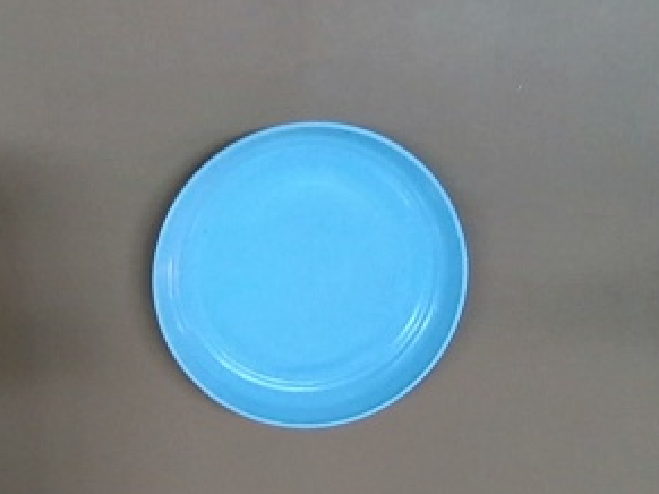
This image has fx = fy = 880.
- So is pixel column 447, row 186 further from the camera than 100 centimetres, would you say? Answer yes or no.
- no
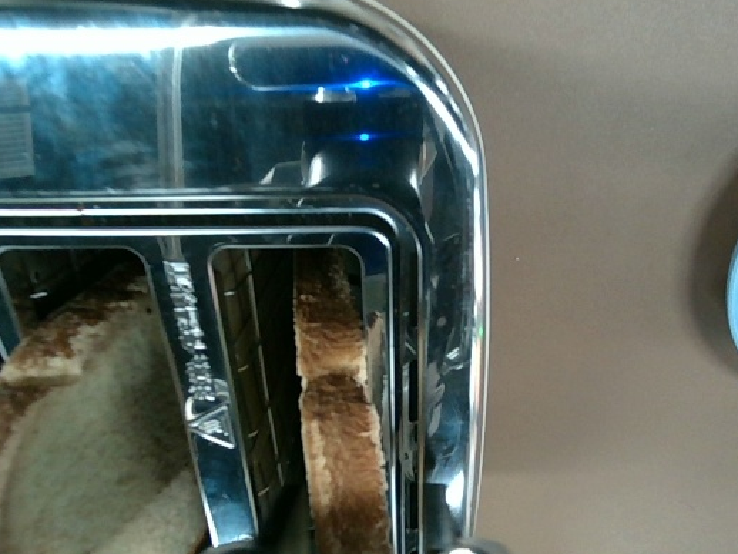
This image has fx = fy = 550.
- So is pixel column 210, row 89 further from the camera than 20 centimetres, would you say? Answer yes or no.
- no
